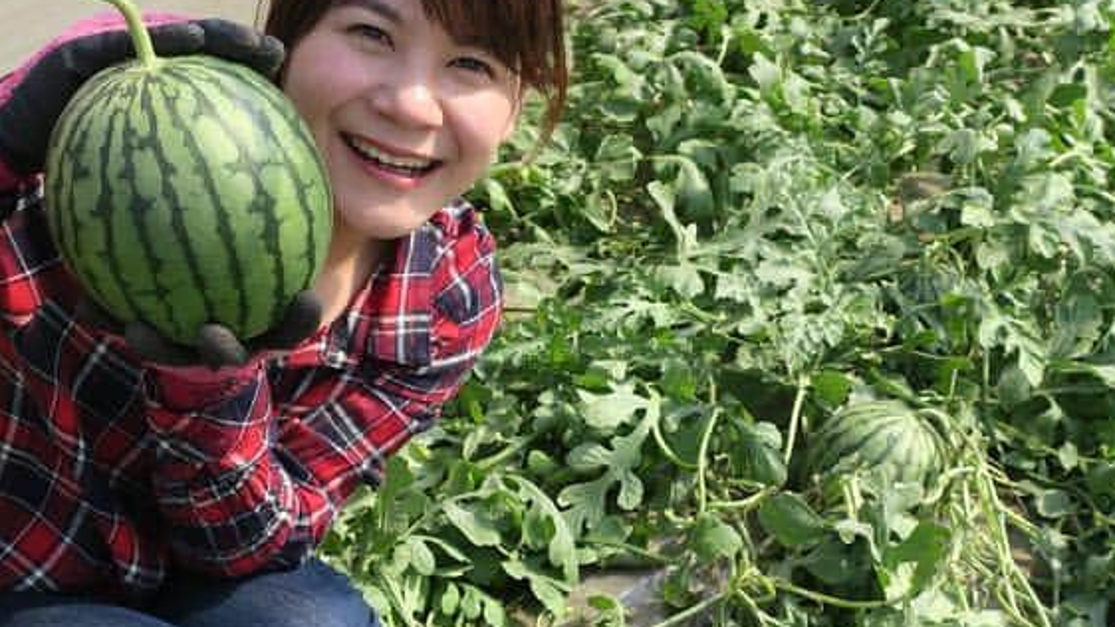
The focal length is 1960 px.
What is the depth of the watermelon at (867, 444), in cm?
332.4
